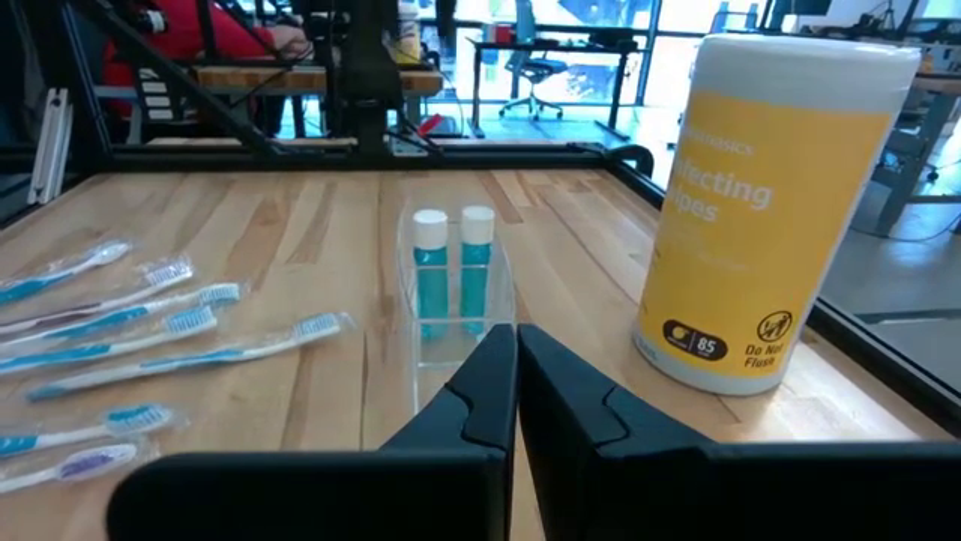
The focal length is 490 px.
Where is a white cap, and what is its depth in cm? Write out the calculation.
Location: (478, 215)
Endpoints: (478, 206), (478, 244)
Size in pixels = 244 - 206 = 38 px
Physical size ≈ 2.6 cm
Distance = focal length × physical size / size in pixels = 490 × 2.6 / 38 = 33.5 cm
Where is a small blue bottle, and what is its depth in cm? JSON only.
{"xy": [428, 218], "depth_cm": 31.9}
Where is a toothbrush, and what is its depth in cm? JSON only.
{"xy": [138, 420], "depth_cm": 26.5}
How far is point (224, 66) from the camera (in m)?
1.530
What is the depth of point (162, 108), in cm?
155.3
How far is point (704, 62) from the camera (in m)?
0.267
